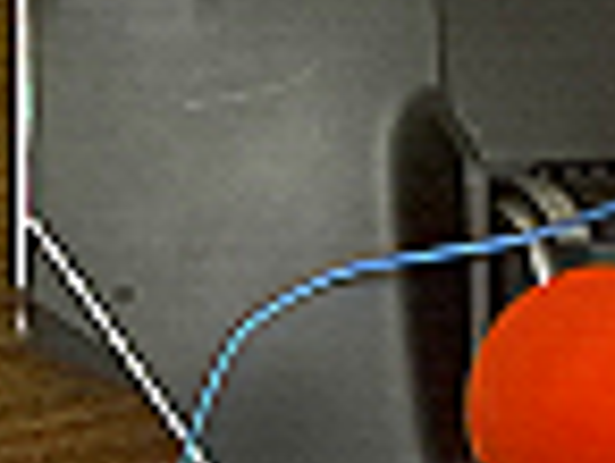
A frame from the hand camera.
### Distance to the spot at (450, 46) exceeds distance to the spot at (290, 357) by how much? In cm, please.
6.8 centimeters

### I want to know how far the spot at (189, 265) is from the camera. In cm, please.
40.1 centimeters

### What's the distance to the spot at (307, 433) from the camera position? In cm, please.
39.9 centimeters

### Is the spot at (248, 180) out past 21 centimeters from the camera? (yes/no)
Yes

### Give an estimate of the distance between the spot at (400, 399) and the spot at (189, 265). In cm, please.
13.0 centimeters

